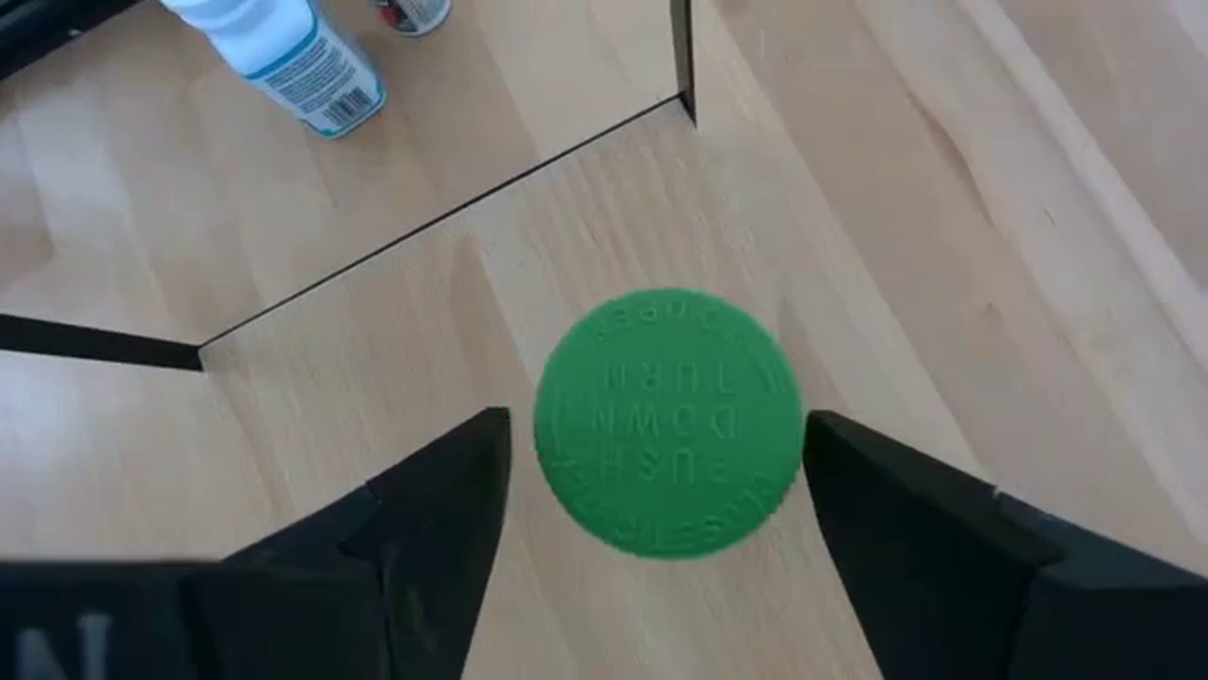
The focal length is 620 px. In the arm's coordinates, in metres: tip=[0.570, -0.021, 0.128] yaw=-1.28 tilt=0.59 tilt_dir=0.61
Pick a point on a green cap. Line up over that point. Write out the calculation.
Green cap: pixel (669, 397)
Where the gripper would land: (664, 443)
Offset right in the picture ≈ 0.001 m
Offset up in the picture ≈ 0.008 m
Picture right, in the arm's axes = (cos(yaw), sin(yaw)) = (cos(-1.28), sin(-1.28)) = (0.287, -0.958)
Picture up, in the arm's axes = (-sin(yaw), cos(yaw)) = (0.958, 0.287)
Move = offset right × picture right + offset up × picture up = 0.001 × (0.287, -0.958) + 0.008 × (0.958, 0.287) = (0.008, 0.001) m
Goal = tip + move = (0.570, -0.021) + (0.008, 0.001) = (0.578, -0.020) m
Length of the move = √(0.008² + 0.001²) = 0.008 m
Lined up before moving (within 0.02 m)? 0.008 < 0.02, so yes
